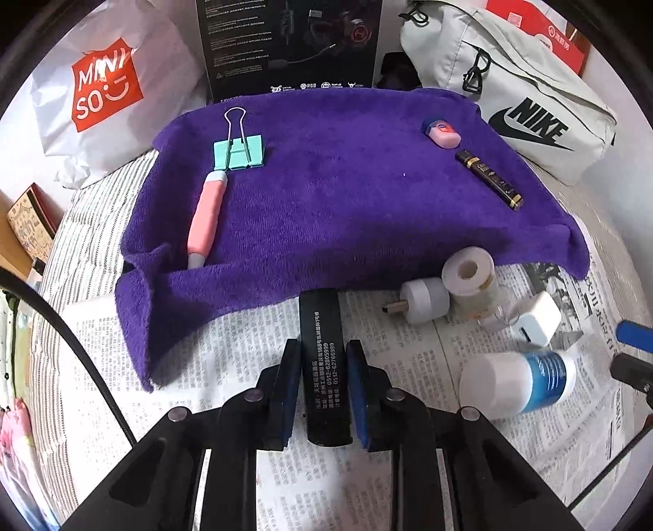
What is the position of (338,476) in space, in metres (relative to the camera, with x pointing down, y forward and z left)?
(0.094, 0.096, -0.008)

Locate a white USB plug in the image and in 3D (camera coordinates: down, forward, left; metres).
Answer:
(423,306), at (0.011, 0.117, -0.050)

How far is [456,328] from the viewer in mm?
132

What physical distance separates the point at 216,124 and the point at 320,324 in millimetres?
217

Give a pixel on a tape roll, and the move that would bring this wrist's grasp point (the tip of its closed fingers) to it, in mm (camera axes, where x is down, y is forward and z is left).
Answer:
(469, 274), offset (-40, -16, -77)

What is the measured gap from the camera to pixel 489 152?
0.198 metres

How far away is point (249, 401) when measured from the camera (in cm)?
7.6

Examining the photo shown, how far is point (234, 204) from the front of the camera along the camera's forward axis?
0.542 ft

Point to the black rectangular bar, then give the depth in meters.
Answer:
(325,360), 0.113 meters

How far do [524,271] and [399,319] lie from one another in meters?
0.120

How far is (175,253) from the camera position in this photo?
0.133 m

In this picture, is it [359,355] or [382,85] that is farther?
[382,85]

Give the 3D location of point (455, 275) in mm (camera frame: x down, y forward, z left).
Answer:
(-4, 115, -68)

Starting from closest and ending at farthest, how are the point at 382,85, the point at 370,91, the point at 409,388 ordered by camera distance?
the point at 409,388, the point at 370,91, the point at 382,85

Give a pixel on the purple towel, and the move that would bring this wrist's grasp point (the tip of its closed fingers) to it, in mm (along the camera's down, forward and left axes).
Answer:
(347, 204), offset (-88, 34, -17)

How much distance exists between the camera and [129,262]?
9.4 cm

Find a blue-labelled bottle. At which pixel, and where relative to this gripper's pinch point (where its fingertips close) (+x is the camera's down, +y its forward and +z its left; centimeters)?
[518,380], offset (1.1, -4.6, -9.2)

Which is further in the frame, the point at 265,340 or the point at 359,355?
the point at 265,340

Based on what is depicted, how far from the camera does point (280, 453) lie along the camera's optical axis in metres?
0.102

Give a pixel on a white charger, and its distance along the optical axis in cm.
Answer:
(535, 323), 10.9 cm

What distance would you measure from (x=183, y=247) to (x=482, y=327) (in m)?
0.194

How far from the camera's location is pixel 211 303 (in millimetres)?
117

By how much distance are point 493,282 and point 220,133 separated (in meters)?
0.253
